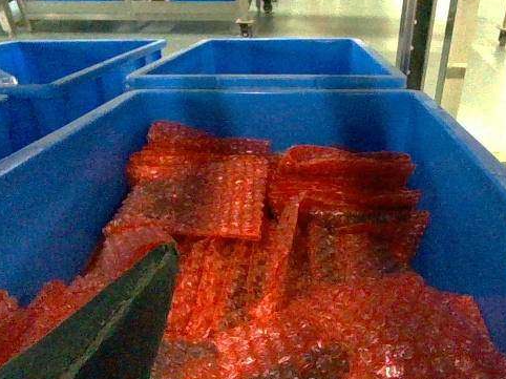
Query: Right or left: which way to slide the gripper toward the large blue bin @ <38, 208>? Tell me briefly.
Result: Left.
Query: What is the remaining forward travel for the fingers to reach the large blue bin @ <38, 208>? Tell me briefly.
Result: Estimated 16.7cm.
